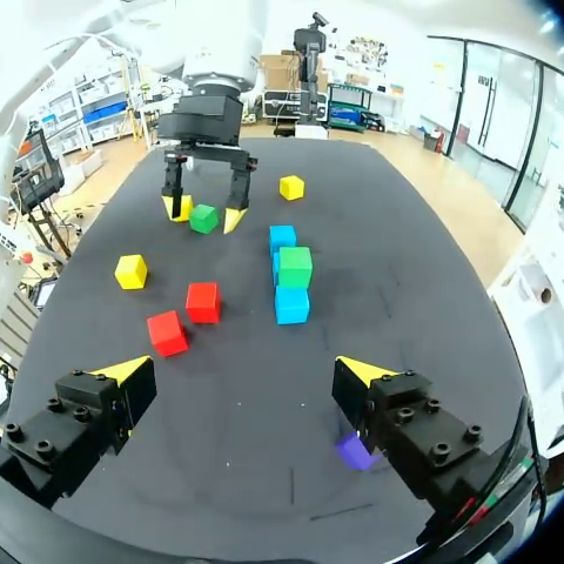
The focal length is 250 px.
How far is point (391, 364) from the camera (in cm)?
21.4
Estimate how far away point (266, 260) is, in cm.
31.9
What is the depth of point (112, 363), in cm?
22.3
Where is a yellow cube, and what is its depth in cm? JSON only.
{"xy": [132, 269], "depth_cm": 27.1}
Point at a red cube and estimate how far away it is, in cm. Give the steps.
Pixel: (202, 302)
Endpoints: (203, 283), (203, 322)
Size in pixels = 322 - 283 = 39 px
Real size ≈ 4.0 cm
Distance = focal length · real size / size in pixels = 250 · 4.0 / 39 = 25.6 cm
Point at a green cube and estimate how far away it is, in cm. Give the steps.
Pixel: (296, 264)
Endpoints: (295, 247), (295, 287)
Size in pixels = 287 - 247 = 40 px
Real size ≈ 3.9 cm
Distance = focal length · real size / size in pixels = 250 · 3.9 / 40 = 24.4 cm
